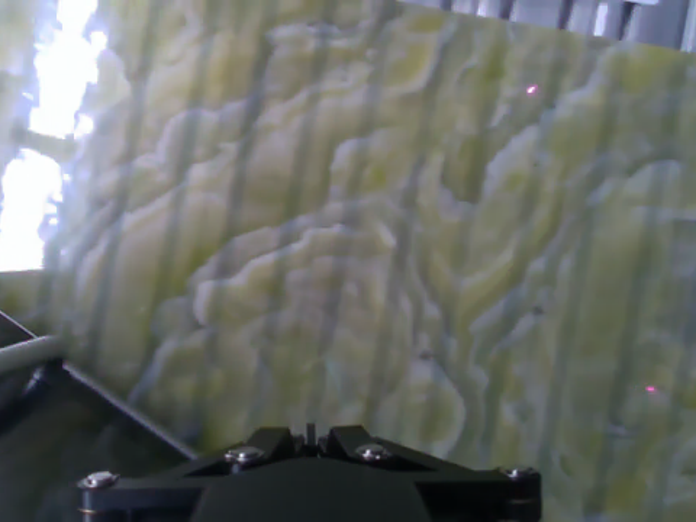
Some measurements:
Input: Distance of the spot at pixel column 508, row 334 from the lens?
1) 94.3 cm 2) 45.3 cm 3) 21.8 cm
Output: 2
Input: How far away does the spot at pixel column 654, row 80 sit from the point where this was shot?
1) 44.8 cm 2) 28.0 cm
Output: 1
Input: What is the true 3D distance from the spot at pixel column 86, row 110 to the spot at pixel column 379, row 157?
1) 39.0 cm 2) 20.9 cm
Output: 2
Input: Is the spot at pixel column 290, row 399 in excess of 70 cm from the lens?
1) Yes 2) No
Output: 2
